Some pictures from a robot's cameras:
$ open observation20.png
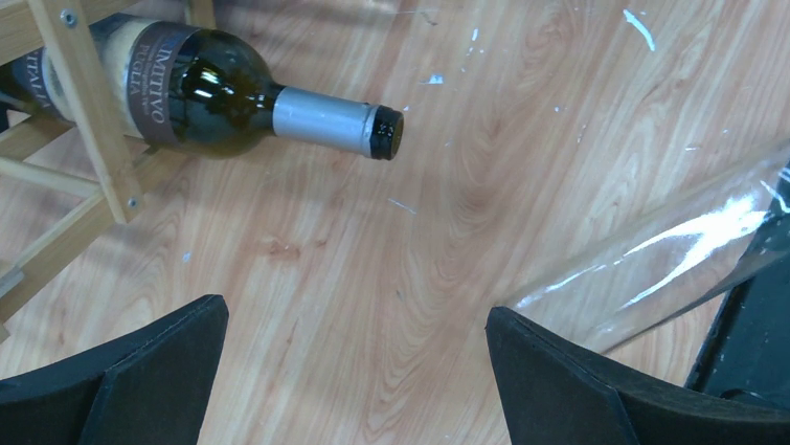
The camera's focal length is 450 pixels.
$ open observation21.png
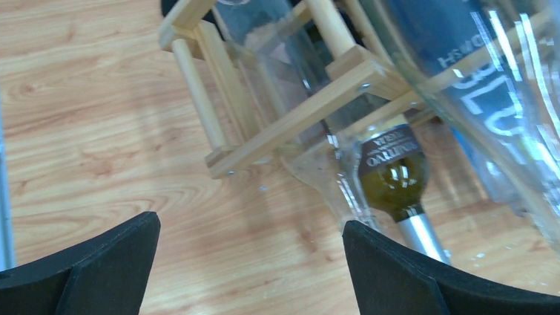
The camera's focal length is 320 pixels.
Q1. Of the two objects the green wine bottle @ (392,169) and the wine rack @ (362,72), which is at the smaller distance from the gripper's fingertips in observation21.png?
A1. the wine rack

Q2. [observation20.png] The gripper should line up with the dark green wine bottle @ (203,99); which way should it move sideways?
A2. left

